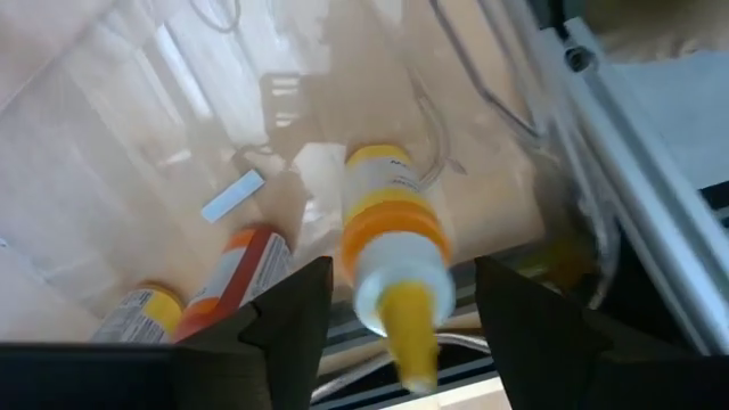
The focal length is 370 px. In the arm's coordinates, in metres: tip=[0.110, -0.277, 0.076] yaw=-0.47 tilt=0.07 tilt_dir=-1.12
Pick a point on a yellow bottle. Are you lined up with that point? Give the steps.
Yellow bottle: at (395, 251)
Where the gripper would land: (402, 273)
Error right in the image: about -0.004 m
Error up in the image: about 0.012 m
Image right, in the arm's axes = (cos(yaw), sin(yaw)) = (cos(-0.47), sin(-0.47)) = (0.892, -0.453)
Image up, in the arm's axes = (-sin(yaw), cos(yaw)) = (0.453, 0.892)
Move = error right * image right + error up * image up = -0.004 * (0.892, -0.453) + 0.012 * (0.453, 0.892) = (0.002, 0.013) m
Goal = tip + move = (0.110, -0.277) + (0.002, 0.013) = (0.112, -0.264) m
Distance to move = sqrt(0.002^2 + 0.013^2) = 0.013 m
Lined up (within 0.02 m)? 0.013 < 0.02, so yes
